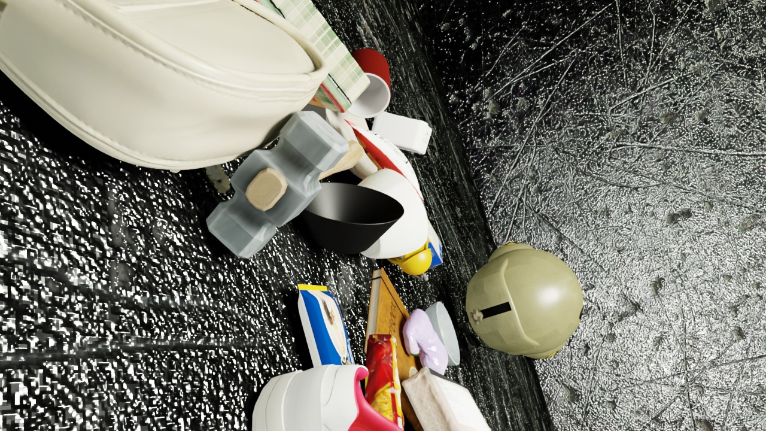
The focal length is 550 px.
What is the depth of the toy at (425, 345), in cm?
76.5
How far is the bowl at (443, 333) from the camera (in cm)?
90.8
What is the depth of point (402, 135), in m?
0.965
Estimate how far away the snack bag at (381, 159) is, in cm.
75.9
